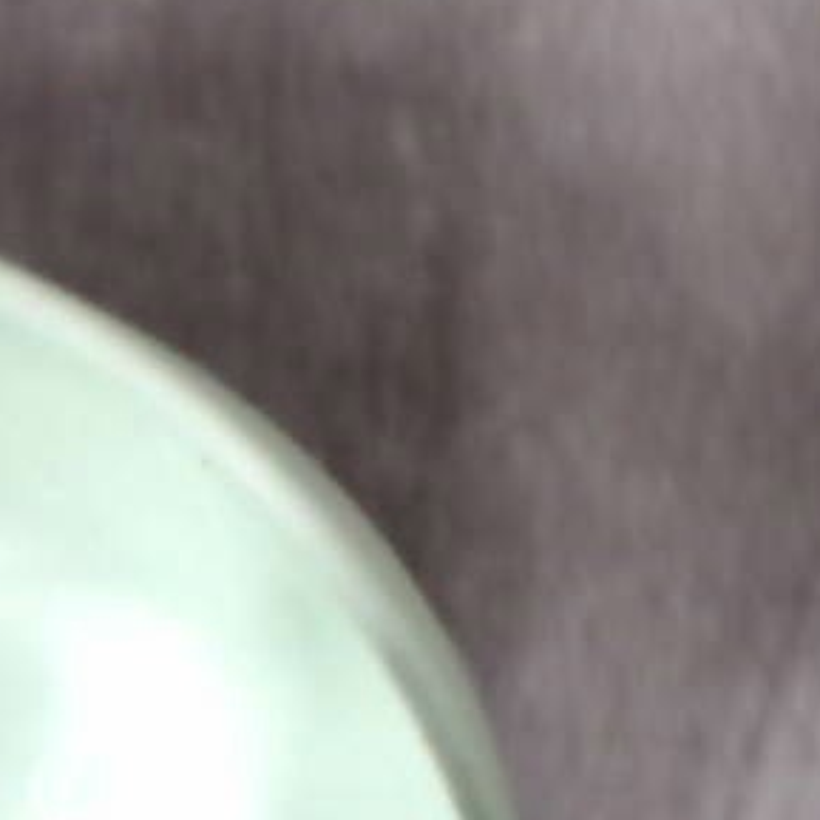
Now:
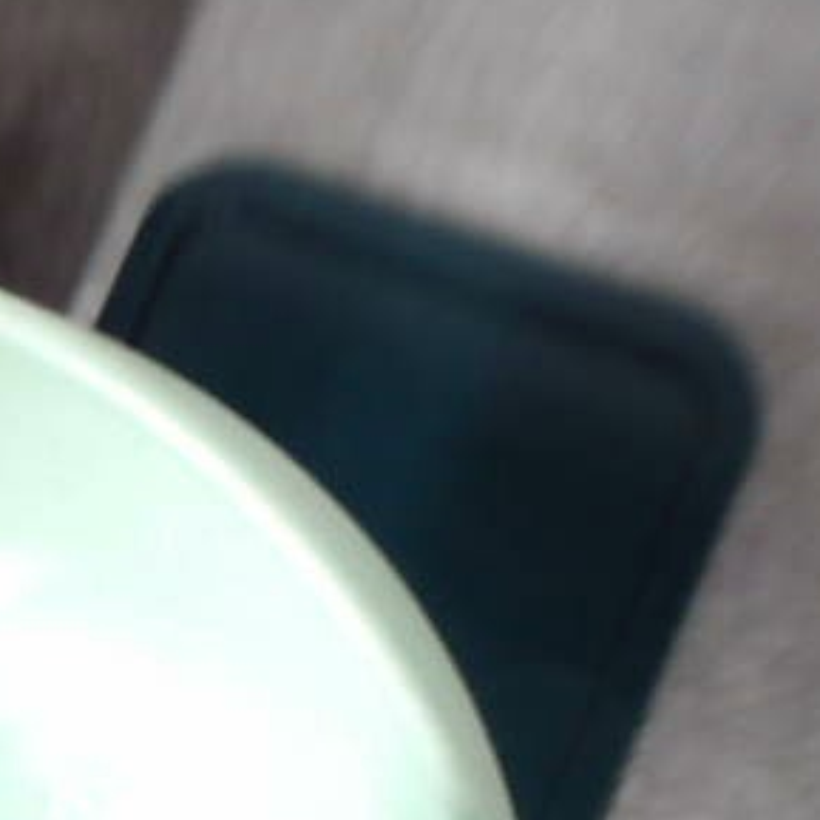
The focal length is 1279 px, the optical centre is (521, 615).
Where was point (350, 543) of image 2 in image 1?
moved
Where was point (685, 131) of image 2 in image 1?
out of view
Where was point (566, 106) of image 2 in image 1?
out of view
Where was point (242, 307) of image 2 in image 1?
out of view
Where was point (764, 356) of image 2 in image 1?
out of view
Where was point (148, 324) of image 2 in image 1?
out of view
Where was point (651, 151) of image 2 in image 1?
out of view
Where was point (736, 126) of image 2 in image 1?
out of view
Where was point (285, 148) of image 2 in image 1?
out of view
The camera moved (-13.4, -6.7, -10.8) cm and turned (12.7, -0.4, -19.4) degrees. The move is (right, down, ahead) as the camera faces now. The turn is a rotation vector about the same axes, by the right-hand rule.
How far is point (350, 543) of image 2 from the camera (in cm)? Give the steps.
Same point in image 1: it moved, so can't triangulate
Estimated depth ≈ 10.1 cm
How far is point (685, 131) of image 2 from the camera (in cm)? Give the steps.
Same point in image 1: out of view, so can't triangulate
Estimated depth ≈ 30.4 cm
